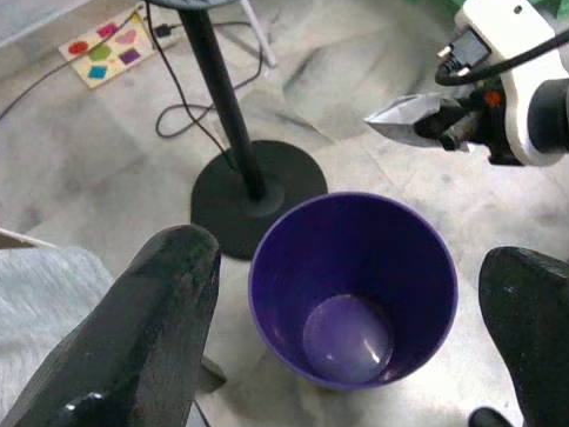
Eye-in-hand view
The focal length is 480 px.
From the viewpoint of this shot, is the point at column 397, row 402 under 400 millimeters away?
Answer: no
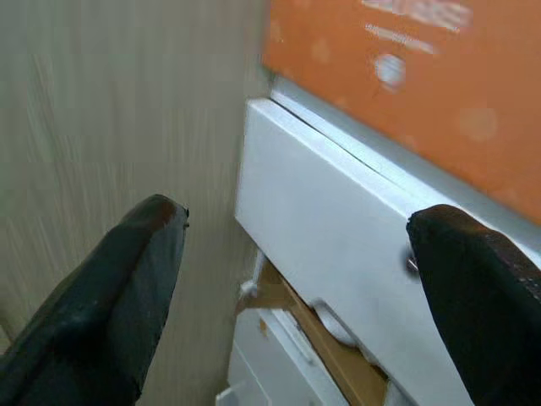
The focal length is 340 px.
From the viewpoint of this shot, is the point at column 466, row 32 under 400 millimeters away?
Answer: yes
